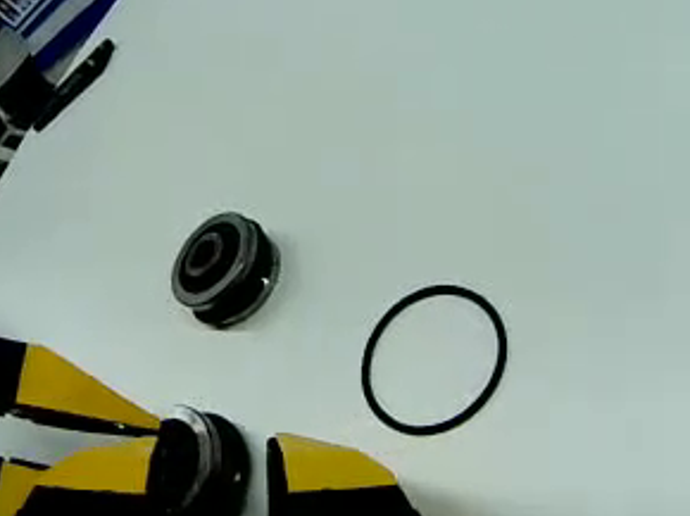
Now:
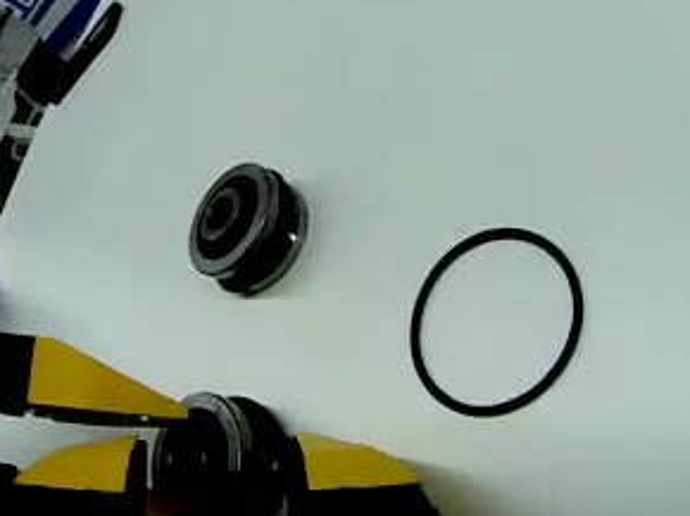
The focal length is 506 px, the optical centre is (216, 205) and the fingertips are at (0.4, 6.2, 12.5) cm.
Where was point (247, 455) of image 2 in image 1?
[216, 466]
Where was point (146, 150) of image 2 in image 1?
[130, 188]
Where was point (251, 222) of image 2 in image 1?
[231, 264]
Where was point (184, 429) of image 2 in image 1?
[165, 438]
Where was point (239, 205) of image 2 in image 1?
[221, 248]
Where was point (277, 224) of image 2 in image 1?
[253, 269]
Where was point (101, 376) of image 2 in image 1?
[86, 385]
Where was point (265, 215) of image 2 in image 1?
[244, 260]
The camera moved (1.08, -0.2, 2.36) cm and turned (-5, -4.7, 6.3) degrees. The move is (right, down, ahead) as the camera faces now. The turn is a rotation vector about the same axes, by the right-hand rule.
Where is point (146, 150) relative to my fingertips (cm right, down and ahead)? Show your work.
Same point in image 1: (130, 188)
Lens distortion: small
Corrected for the turn = (130, 188) rotated by (5, 4.7, -6.3) degrees = (168, 151)
Parallax in x = 168 - 146 = 22 px
Pixels from centre = 168 - 216 = -48 px
Depth = (focal length × move right - pixels from centre × move ahead) / parallax = (506 × 1.08 - (-48) × 2.36) / 22 = (546.48 - (-113.28)) / 22 = 659.76 / 22 = 30.0 cm
Right of the camera = (x - centre x) × depth / focal length = (146 - 216) × 30.0 / 506 = -4.2 cm
Down from the camera = (y - centre y) × depth / focal length = (150 - 205) × 30.0 / 506 = -3.3 cm
Offset = (right, down, depth) - fingertips = (-4.2, -3.3, 30.0) - (0.4, 6.2, 12.5) = (-4.6, -9.5, 17.5) cm
Between the fingers? no
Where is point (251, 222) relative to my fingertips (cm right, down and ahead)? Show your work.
Same point in image 1: (231, 264)
Lens distortion: small
Corrected for the turn = (231, 264) rotated by (5, 4.7, -6.3) degrees = (276, 216)
Parallax in x = 276 - 251 = 25 px
Pixels from centre = 276 - 216 = 60 px
Depth = (focal length × move right - pixels from centre × move ahead) / parallax = (506 × 1.08 - 60 × 2.36) / 25 = (546.48 - 141.6) / 25 = 404.88 / 25 = 16.2 cm
Right of the camera = (x - centre x) × depth / focal length = (251 - 216) × 16.2 / 506 = 1.1 cm
Down from the camera = (y - centre y) × depth / focal length = (222 - 205) × 16.2 / 506 = 0.5 cm
Offset = (right, down, depth) - fingertips = (1.1, 0.5, 16.2) - (0.4, 6.2, 12.5) = (0.7, -5.7, 3.7) cm
Between the fingers? no
